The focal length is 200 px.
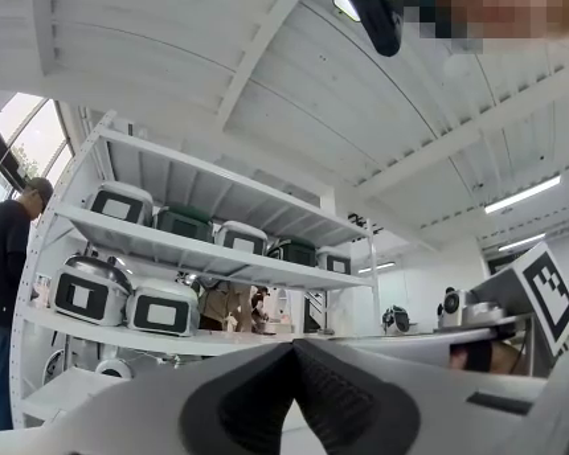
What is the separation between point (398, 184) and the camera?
8.049ft

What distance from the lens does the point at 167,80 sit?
4.434 feet

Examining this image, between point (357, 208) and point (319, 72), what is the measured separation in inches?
64.61

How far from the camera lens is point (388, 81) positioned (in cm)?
131.0

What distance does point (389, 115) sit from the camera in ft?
5.252

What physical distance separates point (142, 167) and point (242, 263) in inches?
30.57

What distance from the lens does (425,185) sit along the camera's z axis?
239.2 centimetres

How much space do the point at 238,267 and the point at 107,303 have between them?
0.649 metres

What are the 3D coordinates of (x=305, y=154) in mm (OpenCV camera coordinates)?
(226, -814, 2158)

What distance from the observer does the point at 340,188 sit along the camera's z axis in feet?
7.851

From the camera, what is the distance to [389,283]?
459.6cm

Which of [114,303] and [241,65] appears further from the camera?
[241,65]

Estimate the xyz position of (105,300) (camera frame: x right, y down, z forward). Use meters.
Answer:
(-0.679, 0.264, 0.569)

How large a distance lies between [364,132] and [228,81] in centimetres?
131.9

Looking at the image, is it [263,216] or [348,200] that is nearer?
[263,216]

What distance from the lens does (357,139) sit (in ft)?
6.257

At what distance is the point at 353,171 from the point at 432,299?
3.493 meters

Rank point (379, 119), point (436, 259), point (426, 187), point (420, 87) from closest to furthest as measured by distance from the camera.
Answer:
point (420, 87), point (379, 119), point (426, 187), point (436, 259)

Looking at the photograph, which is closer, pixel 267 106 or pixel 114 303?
pixel 114 303

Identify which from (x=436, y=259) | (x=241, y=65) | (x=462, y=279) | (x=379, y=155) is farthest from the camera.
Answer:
(x=436, y=259)

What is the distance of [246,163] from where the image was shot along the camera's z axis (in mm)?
1936

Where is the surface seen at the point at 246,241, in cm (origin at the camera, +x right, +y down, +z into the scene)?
(-21.0, 7.6, 109.8)

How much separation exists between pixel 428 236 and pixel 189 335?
14.169 feet
